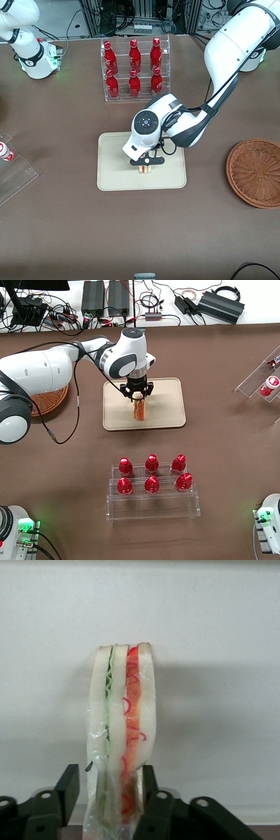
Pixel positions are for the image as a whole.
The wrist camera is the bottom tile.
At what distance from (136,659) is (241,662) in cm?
10.4

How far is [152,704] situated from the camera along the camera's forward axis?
6.23 inches

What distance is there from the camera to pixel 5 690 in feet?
0.683

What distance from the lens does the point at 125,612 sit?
0.195 metres

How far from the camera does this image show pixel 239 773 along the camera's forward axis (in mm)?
249

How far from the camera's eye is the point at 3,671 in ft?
0.665

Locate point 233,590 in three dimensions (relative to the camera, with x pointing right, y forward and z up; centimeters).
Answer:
(7.8, 19.5, 9.3)

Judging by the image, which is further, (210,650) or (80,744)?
(80,744)

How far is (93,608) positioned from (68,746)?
136 millimetres

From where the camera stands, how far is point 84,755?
23.2 centimetres

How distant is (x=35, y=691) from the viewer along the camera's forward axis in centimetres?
21.0

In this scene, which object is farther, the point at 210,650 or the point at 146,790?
the point at 210,650

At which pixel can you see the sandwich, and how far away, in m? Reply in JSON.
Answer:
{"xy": [121, 711], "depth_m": 0.156}

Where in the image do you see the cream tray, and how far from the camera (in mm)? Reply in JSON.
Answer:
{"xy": [10, 676], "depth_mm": 205}

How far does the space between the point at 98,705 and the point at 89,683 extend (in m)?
0.057

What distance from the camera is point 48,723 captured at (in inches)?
8.67

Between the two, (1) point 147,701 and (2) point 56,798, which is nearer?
(2) point 56,798

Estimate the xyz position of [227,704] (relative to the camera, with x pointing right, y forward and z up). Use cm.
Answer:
(8.5, 22.5, -0.5)

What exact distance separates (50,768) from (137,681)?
0.146 m
